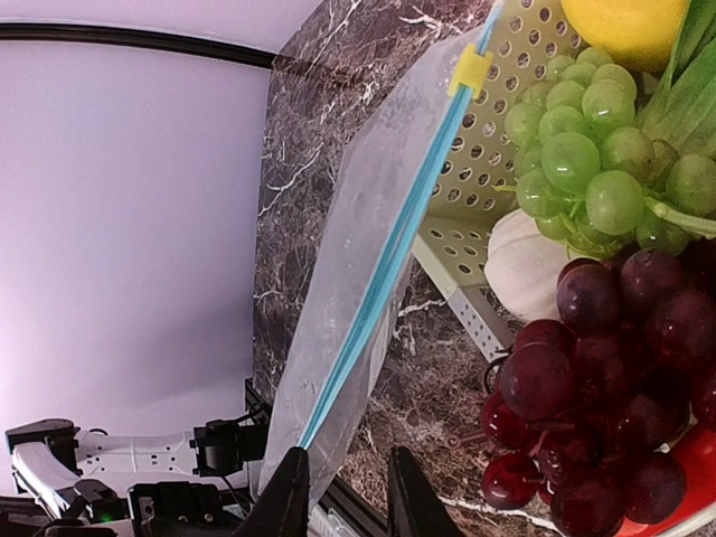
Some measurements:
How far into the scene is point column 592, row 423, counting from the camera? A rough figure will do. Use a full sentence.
In camera coordinates, point column 592, row 423 has a depth of 8 cm.

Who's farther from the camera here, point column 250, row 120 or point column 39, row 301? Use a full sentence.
Of point column 250, row 120 and point column 39, row 301, the one farther from the camera is point column 250, row 120.

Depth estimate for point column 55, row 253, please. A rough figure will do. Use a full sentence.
The photo places point column 55, row 253 at a depth of 59 cm.

